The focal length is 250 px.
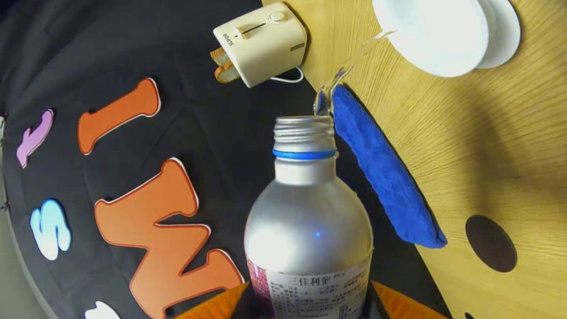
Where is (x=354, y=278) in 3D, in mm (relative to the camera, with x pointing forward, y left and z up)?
(89, -29, -56)

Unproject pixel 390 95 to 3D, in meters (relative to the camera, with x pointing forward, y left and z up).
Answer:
(0.284, -0.130, 0.094)

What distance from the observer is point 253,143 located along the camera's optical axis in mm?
534

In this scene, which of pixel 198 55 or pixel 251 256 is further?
pixel 198 55

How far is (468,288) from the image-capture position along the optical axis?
271 millimetres

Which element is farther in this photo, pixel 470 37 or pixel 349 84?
pixel 349 84

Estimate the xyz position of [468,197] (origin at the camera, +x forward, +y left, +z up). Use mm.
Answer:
(213, -200, -41)

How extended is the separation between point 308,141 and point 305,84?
50.0 cm

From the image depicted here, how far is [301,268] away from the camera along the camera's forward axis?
0.084 metres

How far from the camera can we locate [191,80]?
52.5 cm

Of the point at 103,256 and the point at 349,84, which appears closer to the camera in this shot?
the point at 349,84

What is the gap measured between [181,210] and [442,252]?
1.673 ft

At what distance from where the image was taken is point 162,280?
0.445 m

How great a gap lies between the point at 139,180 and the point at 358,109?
0.502 meters

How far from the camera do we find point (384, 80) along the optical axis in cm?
27.4

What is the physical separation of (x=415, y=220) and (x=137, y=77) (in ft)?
2.229

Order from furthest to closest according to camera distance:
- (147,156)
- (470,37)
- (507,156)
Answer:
(147,156), (507,156), (470,37)

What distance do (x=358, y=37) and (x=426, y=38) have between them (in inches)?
7.06

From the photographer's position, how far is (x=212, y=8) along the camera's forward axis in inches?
18.64

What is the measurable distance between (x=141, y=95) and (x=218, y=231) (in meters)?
0.406

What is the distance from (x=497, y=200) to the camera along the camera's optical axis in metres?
0.167

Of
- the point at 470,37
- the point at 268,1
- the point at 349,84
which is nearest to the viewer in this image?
the point at 470,37

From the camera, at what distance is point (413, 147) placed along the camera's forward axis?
29.0 cm
